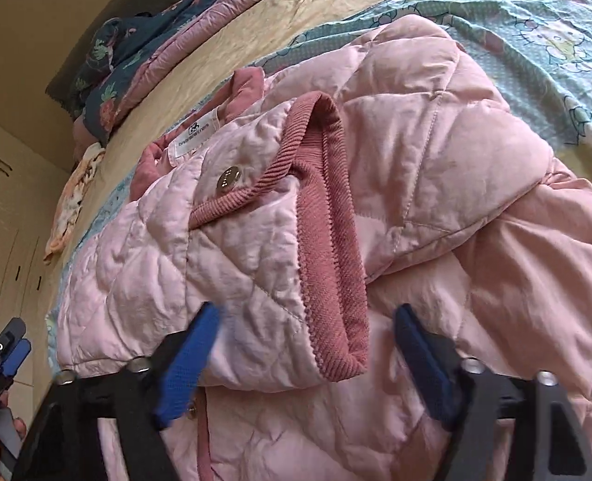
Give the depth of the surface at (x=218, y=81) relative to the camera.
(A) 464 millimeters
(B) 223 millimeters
(A) 464 millimeters
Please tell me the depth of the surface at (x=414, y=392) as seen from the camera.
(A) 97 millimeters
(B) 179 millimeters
(A) 97 millimeters
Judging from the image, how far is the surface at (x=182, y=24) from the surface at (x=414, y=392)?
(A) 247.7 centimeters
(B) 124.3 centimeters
(B) 124.3 centimeters
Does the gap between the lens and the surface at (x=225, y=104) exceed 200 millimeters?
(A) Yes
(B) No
(A) Yes
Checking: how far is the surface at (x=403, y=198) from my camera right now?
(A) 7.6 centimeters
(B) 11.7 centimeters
(B) 11.7 centimeters
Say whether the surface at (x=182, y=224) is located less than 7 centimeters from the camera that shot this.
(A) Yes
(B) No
(B) No
